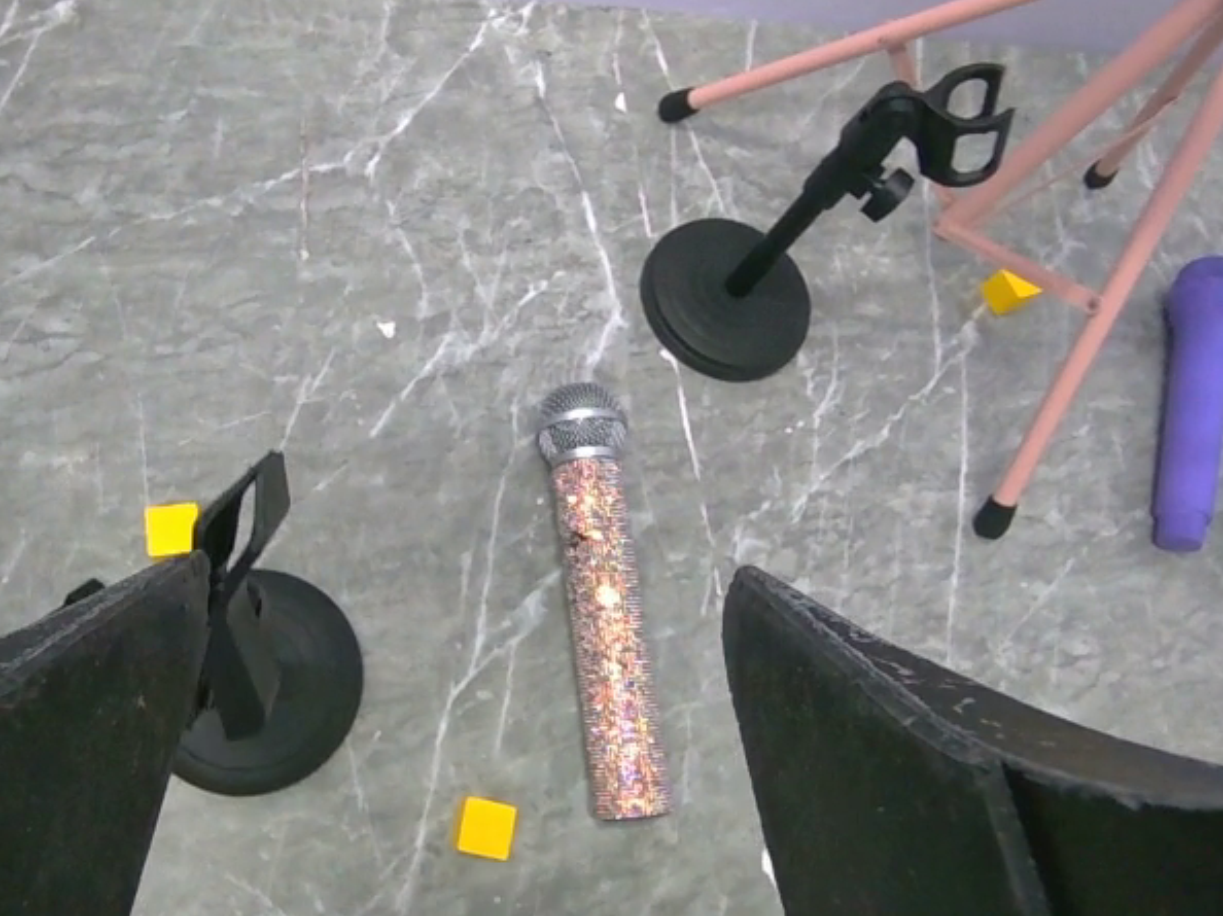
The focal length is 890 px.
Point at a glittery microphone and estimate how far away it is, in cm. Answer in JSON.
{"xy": [583, 427], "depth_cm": 48.0}
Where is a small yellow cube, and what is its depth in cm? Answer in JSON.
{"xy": [486, 818], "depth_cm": 42.3}
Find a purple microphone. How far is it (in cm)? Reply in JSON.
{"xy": [1209, 307], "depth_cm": 62.9}
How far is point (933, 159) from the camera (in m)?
0.438
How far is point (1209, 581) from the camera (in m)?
0.595
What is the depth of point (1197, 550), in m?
0.579
